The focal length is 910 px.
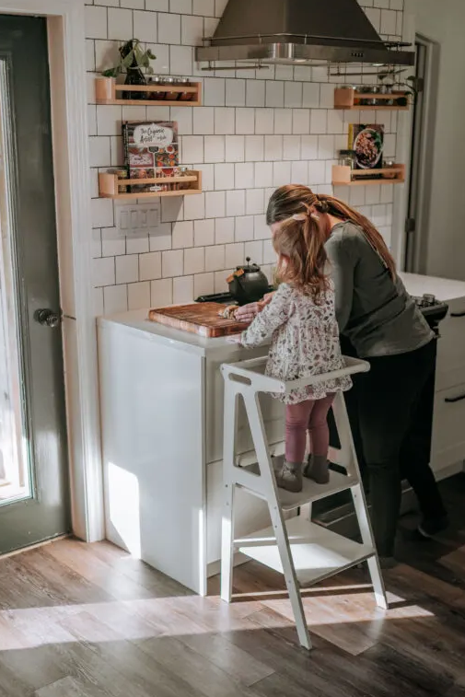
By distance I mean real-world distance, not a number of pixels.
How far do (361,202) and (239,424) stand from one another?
1647 millimetres

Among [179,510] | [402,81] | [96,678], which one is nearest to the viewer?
[96,678]

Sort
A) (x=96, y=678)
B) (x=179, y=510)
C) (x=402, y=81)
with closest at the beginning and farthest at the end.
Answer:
(x=96, y=678), (x=179, y=510), (x=402, y=81)

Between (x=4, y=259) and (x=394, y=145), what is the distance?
6.83ft

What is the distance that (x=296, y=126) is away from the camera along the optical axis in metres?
3.90

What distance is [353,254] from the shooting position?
116 inches

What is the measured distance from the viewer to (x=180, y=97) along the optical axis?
10.9ft

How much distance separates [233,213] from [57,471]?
1.26 metres

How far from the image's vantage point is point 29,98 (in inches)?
123

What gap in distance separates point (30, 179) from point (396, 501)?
173 centimetres

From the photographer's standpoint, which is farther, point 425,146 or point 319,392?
point 425,146

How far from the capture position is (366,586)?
3207 mm

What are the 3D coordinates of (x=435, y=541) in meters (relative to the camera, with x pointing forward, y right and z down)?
(3.55, 0.81, 0.76)

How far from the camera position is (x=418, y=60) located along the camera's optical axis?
499cm

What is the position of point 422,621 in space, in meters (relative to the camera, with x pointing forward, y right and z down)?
(2.99, 0.63, 0.91)

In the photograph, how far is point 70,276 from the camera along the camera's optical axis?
3.29 metres

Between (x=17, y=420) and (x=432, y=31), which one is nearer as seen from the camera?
(x=17, y=420)

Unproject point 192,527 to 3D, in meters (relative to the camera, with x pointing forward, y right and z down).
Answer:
(3.12, -0.14, 0.62)

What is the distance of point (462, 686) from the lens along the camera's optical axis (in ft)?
8.70

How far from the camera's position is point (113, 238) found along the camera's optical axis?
11.0ft

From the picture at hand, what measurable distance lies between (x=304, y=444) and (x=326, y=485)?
168 millimetres

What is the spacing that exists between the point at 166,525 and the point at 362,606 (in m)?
0.75

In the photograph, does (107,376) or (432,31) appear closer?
(107,376)
